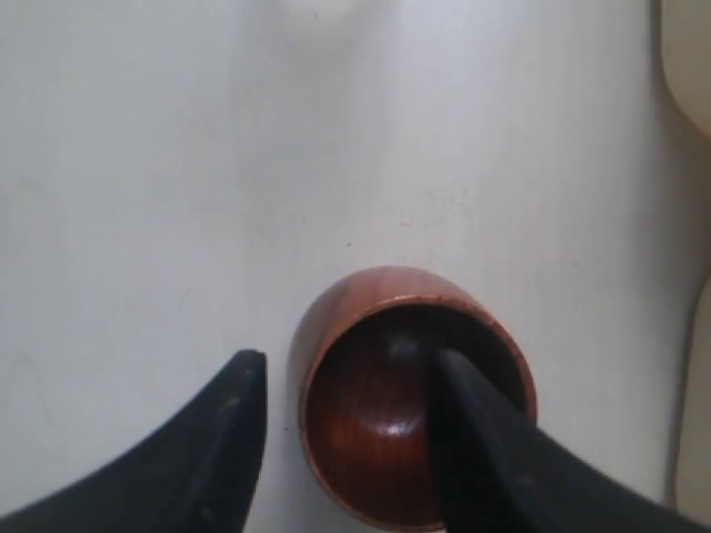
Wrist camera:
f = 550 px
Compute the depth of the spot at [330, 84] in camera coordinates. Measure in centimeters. 23.1 centimeters.
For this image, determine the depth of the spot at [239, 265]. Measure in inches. 8.9 inches.
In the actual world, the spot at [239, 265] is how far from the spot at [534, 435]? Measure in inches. 6.4 inches.
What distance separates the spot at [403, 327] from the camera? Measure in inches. 8.2 inches.
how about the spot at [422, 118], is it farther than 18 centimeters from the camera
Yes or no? Yes.
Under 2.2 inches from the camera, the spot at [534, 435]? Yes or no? No.
